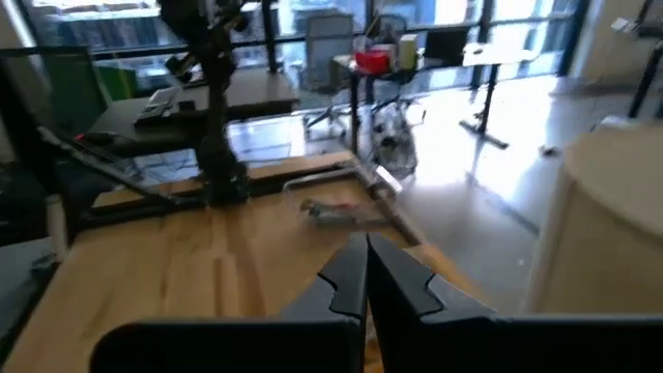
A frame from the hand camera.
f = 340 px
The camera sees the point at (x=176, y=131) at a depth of 123 centimeters.
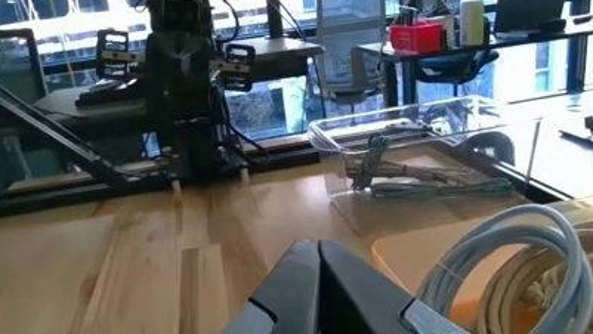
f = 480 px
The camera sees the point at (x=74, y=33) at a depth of 338 centimeters.
